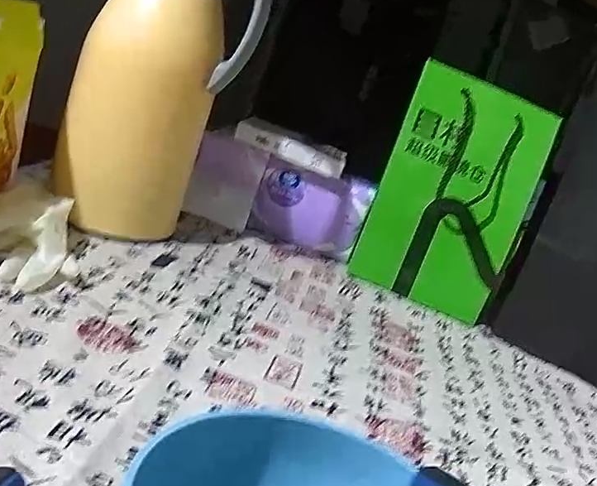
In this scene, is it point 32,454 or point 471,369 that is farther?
point 471,369

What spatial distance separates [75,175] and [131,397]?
11.31 inches

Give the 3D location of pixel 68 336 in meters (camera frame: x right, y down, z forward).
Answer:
(-0.154, 0.061, 0.392)

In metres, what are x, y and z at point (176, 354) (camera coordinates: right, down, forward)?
(-0.085, 0.078, 0.422)

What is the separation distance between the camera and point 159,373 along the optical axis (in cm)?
39.3

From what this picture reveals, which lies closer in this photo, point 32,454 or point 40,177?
point 32,454

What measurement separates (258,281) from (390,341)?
0.143 m

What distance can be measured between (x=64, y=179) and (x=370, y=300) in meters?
0.348

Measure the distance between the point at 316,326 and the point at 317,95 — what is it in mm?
3775

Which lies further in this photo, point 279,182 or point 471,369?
point 279,182

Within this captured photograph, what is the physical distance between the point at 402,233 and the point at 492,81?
2.802m

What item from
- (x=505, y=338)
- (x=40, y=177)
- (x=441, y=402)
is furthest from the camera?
(x=505, y=338)

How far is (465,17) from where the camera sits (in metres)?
3.708

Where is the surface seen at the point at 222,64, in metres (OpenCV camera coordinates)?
(-0.068, -0.168, 0.559)

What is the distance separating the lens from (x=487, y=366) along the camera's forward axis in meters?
0.631

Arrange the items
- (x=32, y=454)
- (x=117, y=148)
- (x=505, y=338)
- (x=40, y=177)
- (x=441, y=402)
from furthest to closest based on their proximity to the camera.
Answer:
(x=505, y=338)
(x=40, y=177)
(x=117, y=148)
(x=441, y=402)
(x=32, y=454)

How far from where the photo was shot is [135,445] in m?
0.316

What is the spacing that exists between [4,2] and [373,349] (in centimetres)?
44.5

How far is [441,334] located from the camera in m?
0.674

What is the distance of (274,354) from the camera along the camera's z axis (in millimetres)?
479

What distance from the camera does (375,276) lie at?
2.451 ft

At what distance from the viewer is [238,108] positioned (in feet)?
12.826

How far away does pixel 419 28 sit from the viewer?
4021mm
